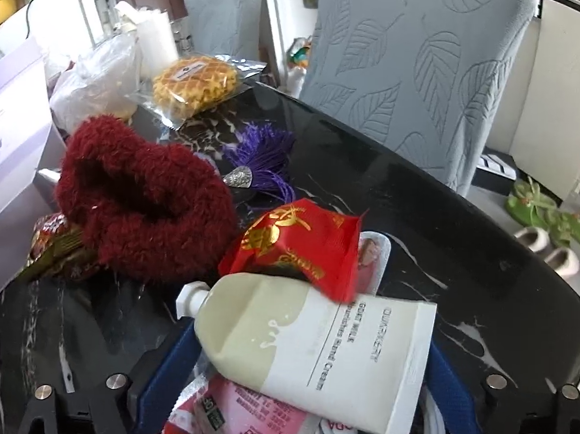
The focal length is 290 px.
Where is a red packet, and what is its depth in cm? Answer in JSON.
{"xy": [306, 237], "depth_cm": 11.9}
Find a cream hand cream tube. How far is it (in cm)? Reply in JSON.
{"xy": [350, 364], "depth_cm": 9.0}
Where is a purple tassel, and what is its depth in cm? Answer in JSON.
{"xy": [259, 160], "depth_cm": 19.3}
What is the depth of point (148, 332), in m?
0.133
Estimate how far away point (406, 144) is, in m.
0.420
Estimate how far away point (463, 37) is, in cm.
29.0
